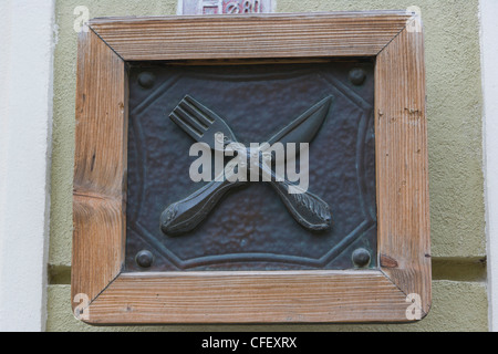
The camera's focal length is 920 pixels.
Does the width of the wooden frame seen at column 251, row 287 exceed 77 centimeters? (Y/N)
N
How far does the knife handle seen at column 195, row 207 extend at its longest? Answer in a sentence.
It's about 10.7 centimeters long.
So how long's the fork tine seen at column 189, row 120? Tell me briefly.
Probably 4.1 centimeters.
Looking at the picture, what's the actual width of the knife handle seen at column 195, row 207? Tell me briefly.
Roughly 3.0 centimeters.
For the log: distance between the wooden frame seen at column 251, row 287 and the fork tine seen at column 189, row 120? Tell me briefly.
Looks like 20.0 centimeters.
